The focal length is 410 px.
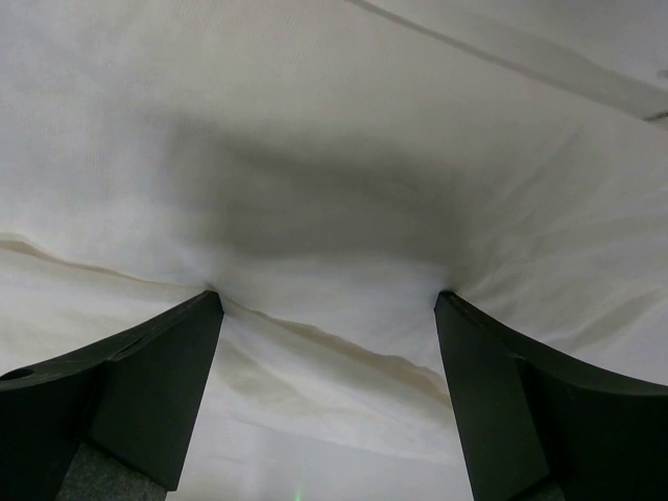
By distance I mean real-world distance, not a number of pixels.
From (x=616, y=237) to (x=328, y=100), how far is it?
0.318 feet

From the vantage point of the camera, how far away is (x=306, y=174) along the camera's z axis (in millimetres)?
117

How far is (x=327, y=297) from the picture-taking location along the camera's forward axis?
0.14 meters

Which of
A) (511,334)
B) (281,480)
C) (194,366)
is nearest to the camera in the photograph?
(511,334)

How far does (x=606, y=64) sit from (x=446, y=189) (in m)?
0.05

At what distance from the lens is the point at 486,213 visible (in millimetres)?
122

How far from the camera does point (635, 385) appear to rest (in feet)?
0.22

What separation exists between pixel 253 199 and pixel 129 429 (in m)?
0.07

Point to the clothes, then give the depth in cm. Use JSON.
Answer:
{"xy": [314, 146], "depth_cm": 11.1}

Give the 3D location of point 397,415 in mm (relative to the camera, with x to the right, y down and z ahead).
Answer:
(24, 75, 181)

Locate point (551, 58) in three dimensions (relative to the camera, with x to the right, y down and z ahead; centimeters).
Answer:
(4.8, -4.4, 9.4)

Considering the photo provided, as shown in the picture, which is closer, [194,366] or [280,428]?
[194,366]

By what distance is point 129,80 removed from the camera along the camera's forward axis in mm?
103

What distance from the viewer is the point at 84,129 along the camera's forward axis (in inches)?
4.47

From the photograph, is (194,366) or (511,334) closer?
(511,334)

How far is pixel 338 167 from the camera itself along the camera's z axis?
0.12 meters

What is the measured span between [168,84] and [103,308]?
9.1 centimetres

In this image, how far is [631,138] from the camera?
10.6cm
